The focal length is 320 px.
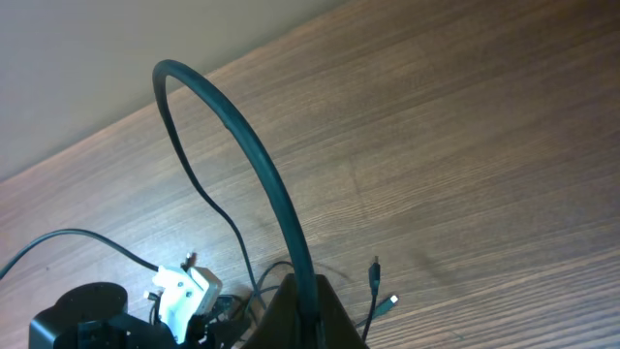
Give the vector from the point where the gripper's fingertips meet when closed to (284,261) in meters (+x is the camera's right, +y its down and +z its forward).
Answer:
(-0.032, 0.092, 0.361)

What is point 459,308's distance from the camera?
37.3 cm

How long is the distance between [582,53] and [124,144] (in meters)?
0.774

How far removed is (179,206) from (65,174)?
1.043 feet

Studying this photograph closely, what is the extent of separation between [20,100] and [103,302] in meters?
0.499

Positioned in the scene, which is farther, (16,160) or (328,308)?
(16,160)

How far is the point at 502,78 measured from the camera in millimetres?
439

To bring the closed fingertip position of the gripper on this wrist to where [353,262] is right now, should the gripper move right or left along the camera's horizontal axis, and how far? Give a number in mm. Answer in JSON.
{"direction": "right", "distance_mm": 63}

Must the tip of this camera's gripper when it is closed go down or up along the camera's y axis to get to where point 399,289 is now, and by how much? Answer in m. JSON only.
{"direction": "down", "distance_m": 0.112}

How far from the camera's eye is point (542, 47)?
435 mm

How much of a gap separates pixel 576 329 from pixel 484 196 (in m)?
0.165

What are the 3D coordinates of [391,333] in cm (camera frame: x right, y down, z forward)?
(10.5, 19.8, 38.6)

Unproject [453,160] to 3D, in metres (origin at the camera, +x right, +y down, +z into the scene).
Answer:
(0.200, -0.018, 0.426)

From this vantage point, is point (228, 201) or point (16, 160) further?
point (16, 160)

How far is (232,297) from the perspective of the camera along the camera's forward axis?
0.464 meters

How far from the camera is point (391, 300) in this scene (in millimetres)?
398

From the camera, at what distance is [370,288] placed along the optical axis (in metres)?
0.410

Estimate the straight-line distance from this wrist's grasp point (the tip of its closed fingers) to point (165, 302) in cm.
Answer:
32.2

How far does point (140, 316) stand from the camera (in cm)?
50.2

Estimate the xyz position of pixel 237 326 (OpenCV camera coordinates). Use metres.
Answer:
(-0.087, 0.193, 0.397)

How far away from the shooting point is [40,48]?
0.492m

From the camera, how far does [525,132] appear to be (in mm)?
408

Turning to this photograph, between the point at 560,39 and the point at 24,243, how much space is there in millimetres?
1005

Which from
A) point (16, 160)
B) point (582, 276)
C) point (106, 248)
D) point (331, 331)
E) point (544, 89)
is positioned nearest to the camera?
point (331, 331)

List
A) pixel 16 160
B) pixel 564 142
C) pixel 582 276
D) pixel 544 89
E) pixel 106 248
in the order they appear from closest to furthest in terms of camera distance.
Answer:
pixel 582 276 → pixel 564 142 → pixel 544 89 → pixel 106 248 → pixel 16 160

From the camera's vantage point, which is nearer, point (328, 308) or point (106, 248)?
point (328, 308)

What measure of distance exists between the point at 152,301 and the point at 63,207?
0.309 metres
